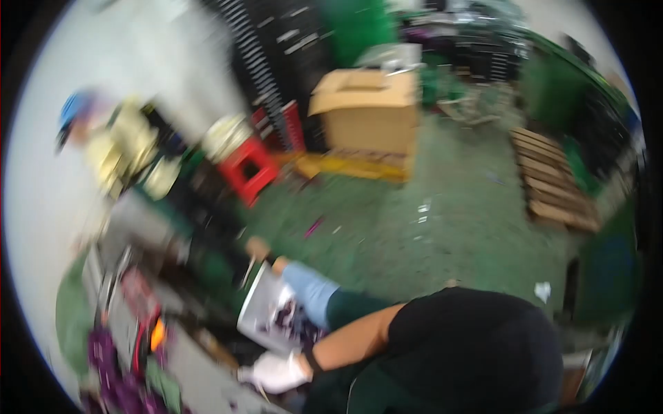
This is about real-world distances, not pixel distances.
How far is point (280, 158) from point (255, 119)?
1.270 feet

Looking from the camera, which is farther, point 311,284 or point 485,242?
point 485,242

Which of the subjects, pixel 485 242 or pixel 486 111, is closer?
pixel 485 242

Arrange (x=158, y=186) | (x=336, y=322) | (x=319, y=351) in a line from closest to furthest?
(x=319, y=351)
(x=336, y=322)
(x=158, y=186)

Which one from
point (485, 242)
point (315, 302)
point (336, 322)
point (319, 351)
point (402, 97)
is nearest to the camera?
point (319, 351)

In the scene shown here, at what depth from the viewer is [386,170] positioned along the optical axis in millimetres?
1453

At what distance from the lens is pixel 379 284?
117.5 centimetres

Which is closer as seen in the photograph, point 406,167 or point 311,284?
point 311,284

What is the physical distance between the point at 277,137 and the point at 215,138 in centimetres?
47.2

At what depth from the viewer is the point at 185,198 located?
1.595 m

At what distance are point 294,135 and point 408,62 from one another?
99.2 centimetres

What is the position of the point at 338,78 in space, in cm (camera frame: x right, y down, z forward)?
(6.1, -77.6, 115.8)

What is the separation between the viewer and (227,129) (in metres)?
1.331

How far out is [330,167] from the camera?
159.0 cm

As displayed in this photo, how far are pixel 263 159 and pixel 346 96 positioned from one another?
2.869 ft

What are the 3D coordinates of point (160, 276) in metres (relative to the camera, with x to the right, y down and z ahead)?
(-1.470, 0.648, 1.348)

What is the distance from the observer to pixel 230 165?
1.524m

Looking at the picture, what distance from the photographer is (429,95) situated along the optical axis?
5.524 ft

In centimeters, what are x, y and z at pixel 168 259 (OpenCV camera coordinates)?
(-143.7, 50.8, 145.9)

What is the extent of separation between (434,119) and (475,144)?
462mm

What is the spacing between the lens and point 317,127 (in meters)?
1.393

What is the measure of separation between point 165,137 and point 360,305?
148.3 centimetres

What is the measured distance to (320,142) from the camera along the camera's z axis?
1.515m
